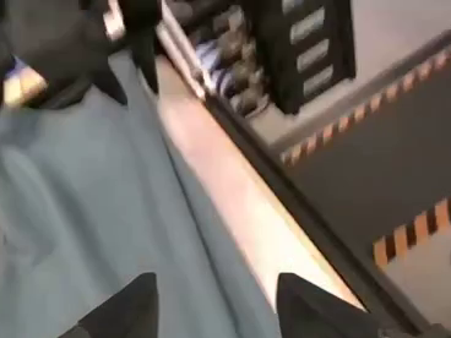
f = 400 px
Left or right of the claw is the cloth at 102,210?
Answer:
left
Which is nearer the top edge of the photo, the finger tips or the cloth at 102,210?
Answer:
the cloth at 102,210
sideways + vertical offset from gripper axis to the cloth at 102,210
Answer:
left: 3.2 in, down: 2.2 in
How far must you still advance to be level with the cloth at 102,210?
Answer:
9.8 in
